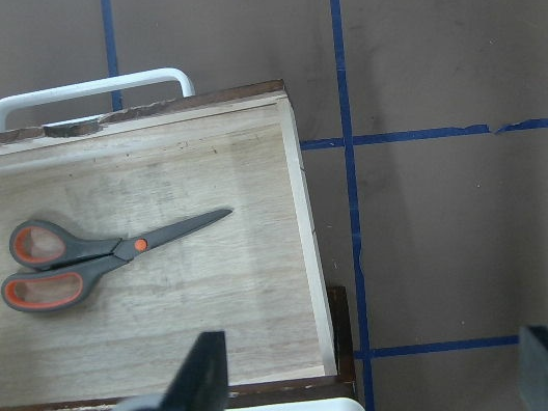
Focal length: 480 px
* **the scissors at <70, 265> sideways correction:** 9.3in to the left
* **end effector approach distance the scissors at <70, 265>:** 9.5in
